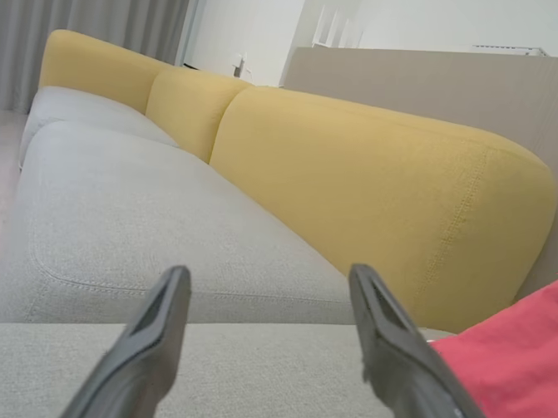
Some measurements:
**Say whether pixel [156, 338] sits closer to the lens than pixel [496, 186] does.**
yes

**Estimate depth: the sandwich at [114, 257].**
I can't answer that: there isn't a sandwich in the photo.

